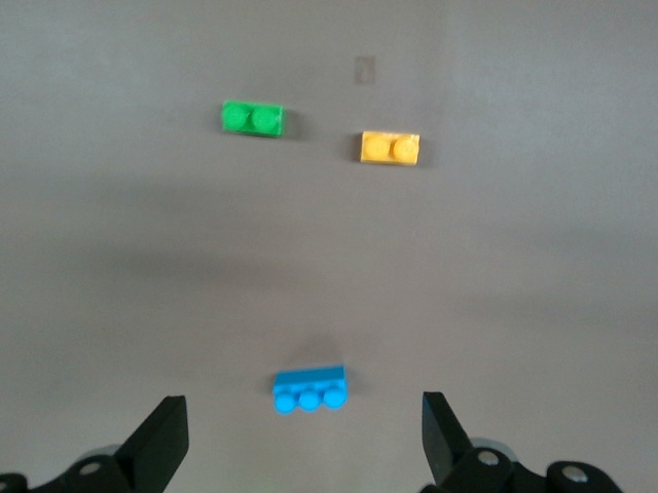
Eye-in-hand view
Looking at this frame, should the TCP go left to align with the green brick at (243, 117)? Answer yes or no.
Yes.

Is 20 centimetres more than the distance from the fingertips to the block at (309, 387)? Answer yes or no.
No.

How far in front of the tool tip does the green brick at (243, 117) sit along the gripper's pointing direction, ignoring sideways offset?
0.275 metres.

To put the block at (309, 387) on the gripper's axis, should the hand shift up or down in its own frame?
Down.

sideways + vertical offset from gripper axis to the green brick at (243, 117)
Left: 0.085 metres, then up: 0.181 metres.

